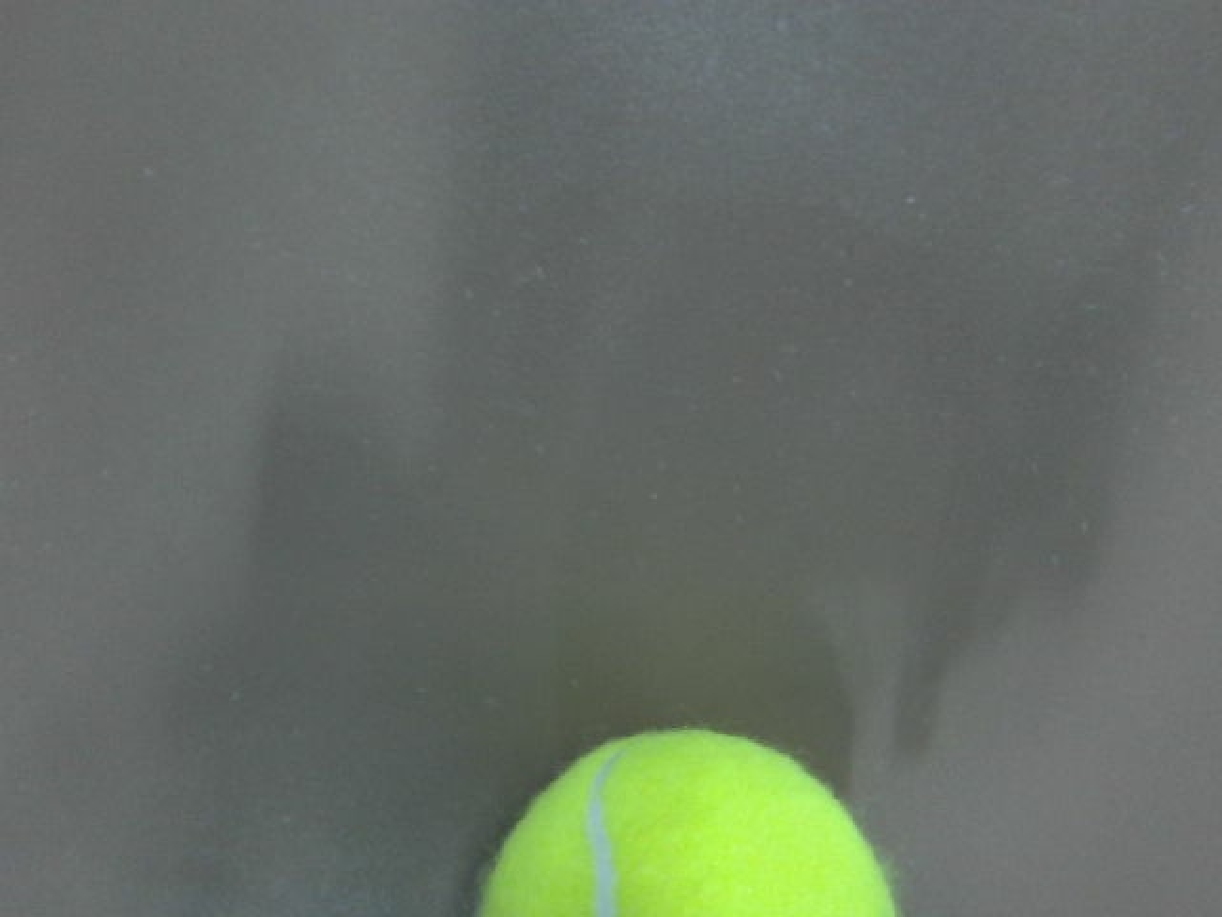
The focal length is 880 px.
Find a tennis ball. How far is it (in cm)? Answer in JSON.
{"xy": [676, 822], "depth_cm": 13.3}
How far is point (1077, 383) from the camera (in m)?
0.170
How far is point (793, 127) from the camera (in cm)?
15.9
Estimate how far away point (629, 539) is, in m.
0.172
